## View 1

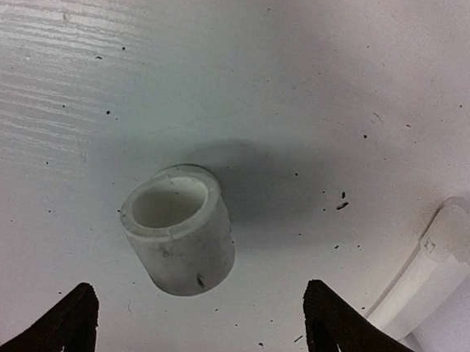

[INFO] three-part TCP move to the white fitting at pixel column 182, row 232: 7 millimeters to the left, then 35 millimeters up, then 3 millimeters back
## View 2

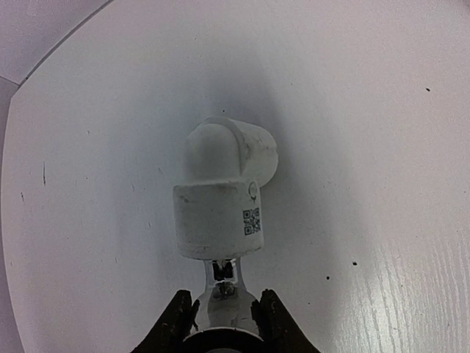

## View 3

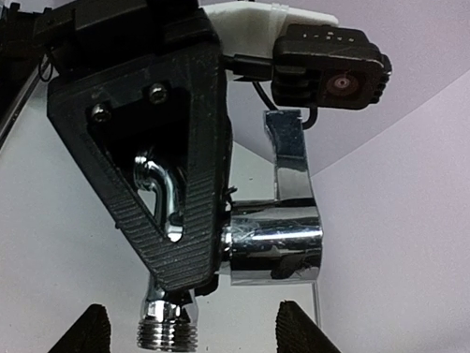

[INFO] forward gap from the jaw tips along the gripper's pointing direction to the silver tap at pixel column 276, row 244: 9 millimeters
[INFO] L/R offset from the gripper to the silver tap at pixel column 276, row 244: 23 millimeters to the right
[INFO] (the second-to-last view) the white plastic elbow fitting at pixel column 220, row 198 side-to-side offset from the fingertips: 3 millimeters to the left
